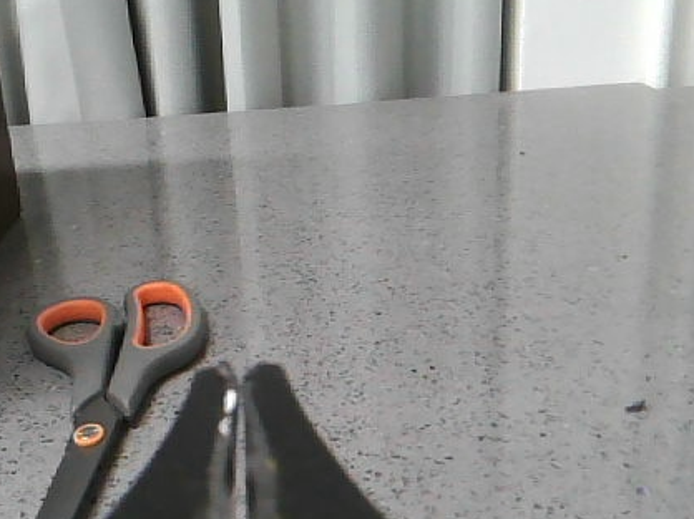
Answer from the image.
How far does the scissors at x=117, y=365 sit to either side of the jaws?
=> left 4.7 cm
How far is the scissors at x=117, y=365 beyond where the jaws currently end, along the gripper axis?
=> approximately 18.3 cm
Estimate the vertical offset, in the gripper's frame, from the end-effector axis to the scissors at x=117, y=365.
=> down 10.4 cm
